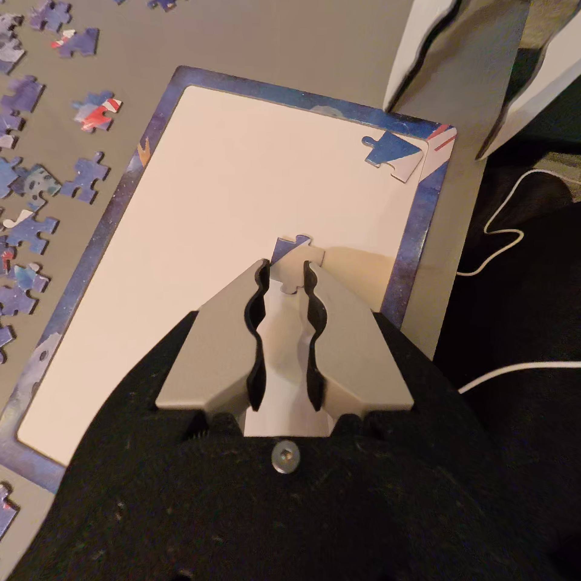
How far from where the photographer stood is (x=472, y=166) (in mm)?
162

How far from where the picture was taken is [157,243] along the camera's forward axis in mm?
169

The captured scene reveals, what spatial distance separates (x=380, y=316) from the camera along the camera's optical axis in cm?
9.5

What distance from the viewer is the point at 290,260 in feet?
0.51

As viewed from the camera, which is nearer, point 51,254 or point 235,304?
point 235,304

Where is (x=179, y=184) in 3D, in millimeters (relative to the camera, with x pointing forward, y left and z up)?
(176, 80, 76)

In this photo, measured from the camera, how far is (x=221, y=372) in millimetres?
72

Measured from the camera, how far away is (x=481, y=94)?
0.17m

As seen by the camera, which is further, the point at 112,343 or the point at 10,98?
the point at 10,98

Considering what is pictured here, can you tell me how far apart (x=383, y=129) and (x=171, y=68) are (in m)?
0.17

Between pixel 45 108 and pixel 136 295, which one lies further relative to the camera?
pixel 45 108

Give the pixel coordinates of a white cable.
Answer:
(503, 231)

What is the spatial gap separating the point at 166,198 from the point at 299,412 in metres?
0.17

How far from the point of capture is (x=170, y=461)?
49 mm

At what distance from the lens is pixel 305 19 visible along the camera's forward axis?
0.634 ft

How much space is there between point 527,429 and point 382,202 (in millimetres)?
145

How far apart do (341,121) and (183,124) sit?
0.12 m

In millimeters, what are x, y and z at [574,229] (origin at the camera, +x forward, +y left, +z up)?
(152, -177, 38)
